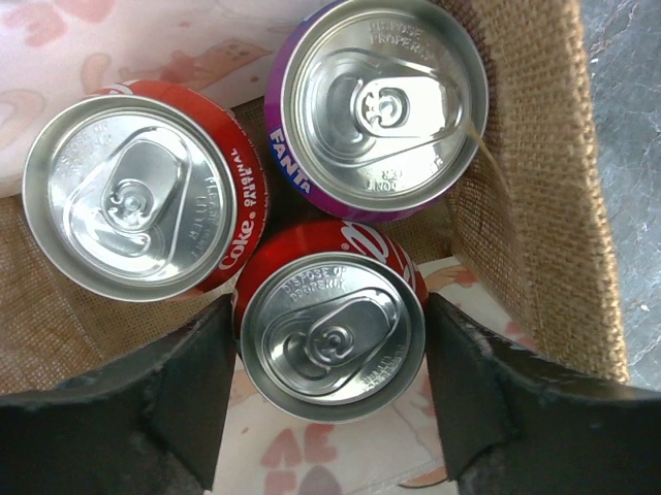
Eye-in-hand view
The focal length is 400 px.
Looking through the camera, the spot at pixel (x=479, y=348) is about 3.6 in away.
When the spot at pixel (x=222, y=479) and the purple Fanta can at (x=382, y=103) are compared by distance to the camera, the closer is the purple Fanta can at (x=382, y=103).
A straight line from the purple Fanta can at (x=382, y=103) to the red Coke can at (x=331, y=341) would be 2.6 in long.
